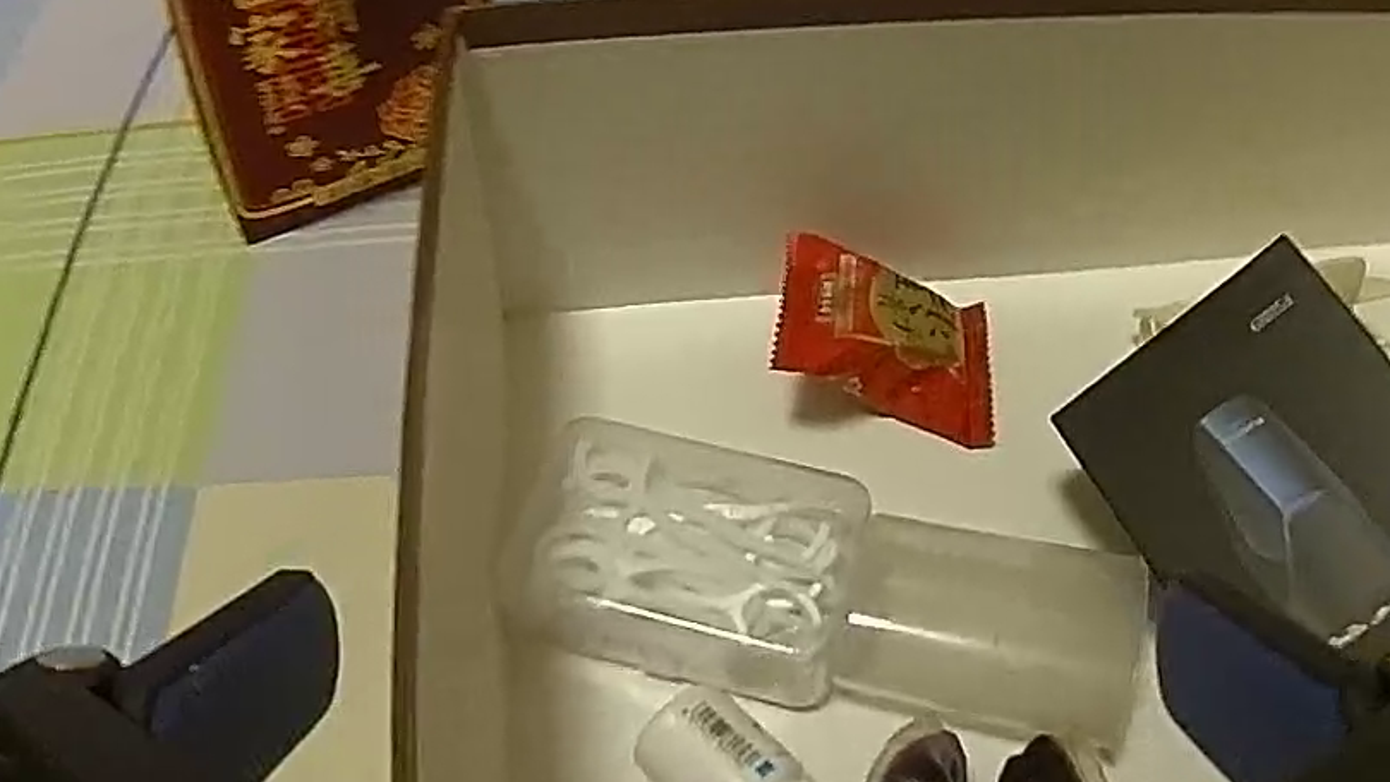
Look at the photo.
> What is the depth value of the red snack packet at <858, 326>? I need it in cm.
35 centimetres.
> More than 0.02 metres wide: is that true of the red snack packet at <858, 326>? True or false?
True
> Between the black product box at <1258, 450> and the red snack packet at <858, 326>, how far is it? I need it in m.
That's roughly 0.12 metres.
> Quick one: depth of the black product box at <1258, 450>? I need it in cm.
The black product box at <1258, 450> sits about 29 centimetres away.
